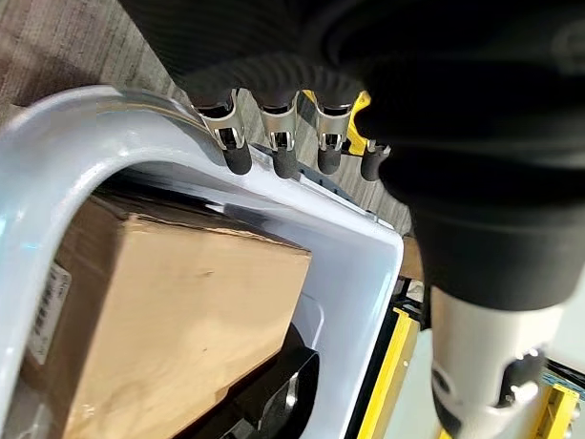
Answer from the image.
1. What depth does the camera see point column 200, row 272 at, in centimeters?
Looks like 24.0 centimeters.
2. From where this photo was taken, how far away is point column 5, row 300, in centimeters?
Looks like 9.3 centimeters.
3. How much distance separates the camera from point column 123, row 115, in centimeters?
About 11.2 centimeters.
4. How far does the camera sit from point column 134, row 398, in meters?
Its depth is about 0.221 meters.
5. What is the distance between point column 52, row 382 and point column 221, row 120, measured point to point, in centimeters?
roughly 20.8 centimeters
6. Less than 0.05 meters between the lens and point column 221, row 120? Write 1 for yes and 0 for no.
0
